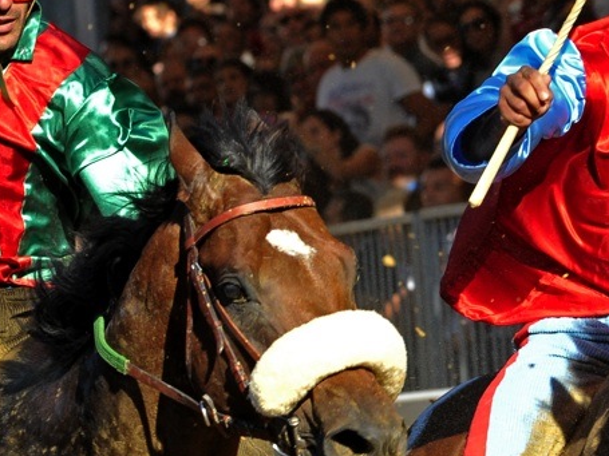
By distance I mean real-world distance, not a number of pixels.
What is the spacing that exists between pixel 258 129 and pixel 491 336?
22.2ft

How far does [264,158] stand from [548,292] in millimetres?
2453

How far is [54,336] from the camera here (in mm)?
9681

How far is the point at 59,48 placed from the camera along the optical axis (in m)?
10.8

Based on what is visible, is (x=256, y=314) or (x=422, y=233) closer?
(x=256, y=314)

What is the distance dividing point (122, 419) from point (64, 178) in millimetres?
1547

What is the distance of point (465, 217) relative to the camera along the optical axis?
11.6 meters

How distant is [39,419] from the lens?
9.70m

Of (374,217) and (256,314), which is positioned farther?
(374,217)

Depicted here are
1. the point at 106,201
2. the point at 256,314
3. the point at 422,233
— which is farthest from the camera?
the point at 422,233

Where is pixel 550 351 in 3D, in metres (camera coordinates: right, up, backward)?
(0.59, -0.30, -11.08)

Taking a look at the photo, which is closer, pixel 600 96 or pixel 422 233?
pixel 600 96

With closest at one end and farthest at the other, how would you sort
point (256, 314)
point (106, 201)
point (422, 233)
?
point (256, 314), point (106, 201), point (422, 233)

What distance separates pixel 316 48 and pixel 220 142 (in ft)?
45.9

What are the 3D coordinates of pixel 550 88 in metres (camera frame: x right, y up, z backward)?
(0.56, 0.31, -10.45)

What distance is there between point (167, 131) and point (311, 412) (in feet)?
5.79

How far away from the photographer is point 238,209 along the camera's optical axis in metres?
8.81

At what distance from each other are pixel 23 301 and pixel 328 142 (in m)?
9.69

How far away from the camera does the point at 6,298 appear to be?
10673 mm

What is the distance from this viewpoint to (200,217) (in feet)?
29.4

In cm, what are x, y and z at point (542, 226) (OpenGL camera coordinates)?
(59, 0, -1137)

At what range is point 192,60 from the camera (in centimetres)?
2587

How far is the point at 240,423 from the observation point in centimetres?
865
